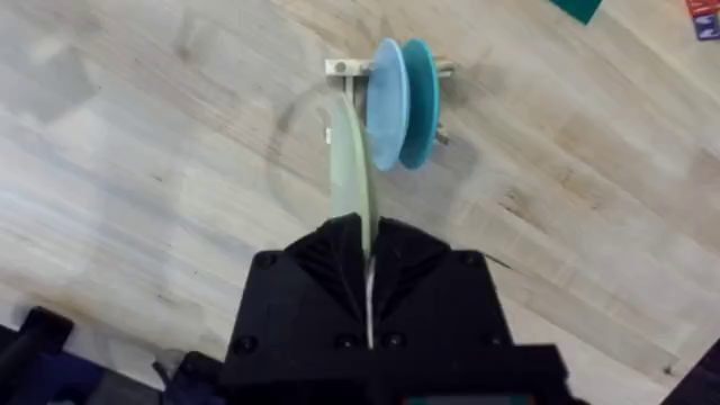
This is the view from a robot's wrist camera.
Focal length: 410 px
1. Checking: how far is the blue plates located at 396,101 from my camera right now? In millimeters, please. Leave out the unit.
330
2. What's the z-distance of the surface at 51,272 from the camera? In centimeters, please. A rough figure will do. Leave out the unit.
44
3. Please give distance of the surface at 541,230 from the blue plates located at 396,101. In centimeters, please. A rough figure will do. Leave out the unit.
27
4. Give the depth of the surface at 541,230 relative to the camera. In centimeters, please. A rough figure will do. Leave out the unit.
48
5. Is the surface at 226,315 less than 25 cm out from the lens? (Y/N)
N.
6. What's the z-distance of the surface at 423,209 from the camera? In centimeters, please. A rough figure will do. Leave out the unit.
46
